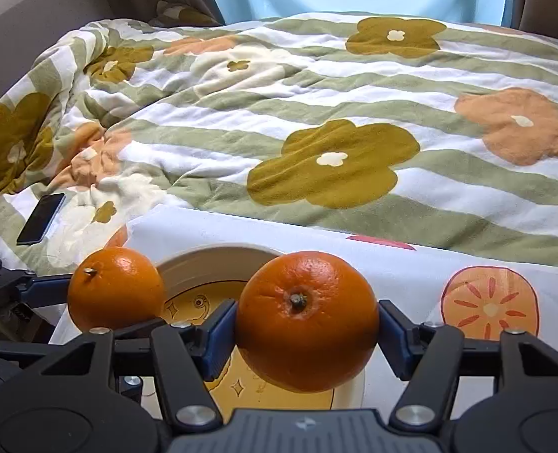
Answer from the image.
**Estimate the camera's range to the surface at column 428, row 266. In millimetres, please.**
279 millimetres.

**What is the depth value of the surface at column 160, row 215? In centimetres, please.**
38.5 centimetres.

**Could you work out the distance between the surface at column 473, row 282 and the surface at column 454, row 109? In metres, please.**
0.541 metres.

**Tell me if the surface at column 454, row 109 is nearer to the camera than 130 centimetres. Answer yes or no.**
Yes.

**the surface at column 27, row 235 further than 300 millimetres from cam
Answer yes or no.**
Yes.

